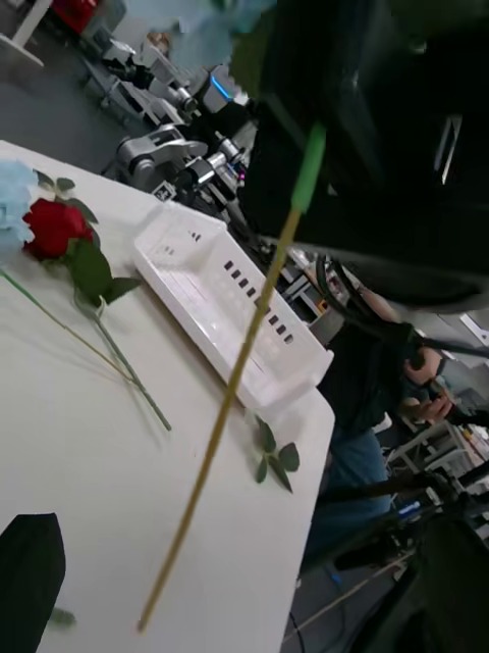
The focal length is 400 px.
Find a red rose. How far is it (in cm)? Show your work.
Location: (52, 227)
Opposite edges: (58, 202), (58, 257)
Size in the image = 257 − 202 = 55 px
Real size ≈ 6.2 cm
Distance = focal length × real size ÷ size in the image = 400 × 6.2 ÷ 55 = 45.1 cm
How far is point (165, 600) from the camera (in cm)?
30.8
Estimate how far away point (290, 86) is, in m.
0.10
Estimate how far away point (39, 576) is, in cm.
9.1
